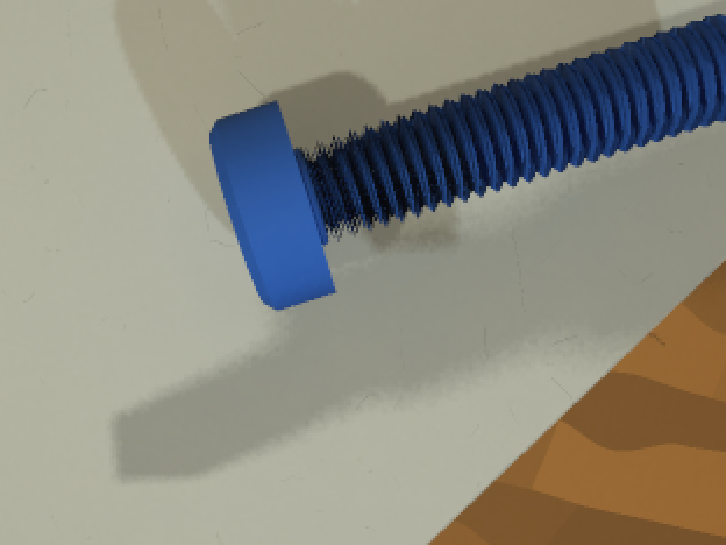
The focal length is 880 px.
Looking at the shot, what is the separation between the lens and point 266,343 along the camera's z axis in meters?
0.156

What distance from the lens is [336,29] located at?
0.489 feet

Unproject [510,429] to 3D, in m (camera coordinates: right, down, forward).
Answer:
(0.027, 0.029, 0.163)

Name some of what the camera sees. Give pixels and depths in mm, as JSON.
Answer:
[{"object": "box", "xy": [70, 250], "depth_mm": 150}, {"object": "bolt", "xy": [466, 147], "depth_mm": 133}]

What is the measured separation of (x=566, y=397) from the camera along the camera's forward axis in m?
0.163

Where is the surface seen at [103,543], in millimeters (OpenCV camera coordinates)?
(-48, 50, 159)

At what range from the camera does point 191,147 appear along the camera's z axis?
0.150m

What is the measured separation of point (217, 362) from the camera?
0.511ft

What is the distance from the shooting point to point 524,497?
7.88 inches

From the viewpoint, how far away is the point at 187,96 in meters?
0.148

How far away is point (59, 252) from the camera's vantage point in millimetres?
150
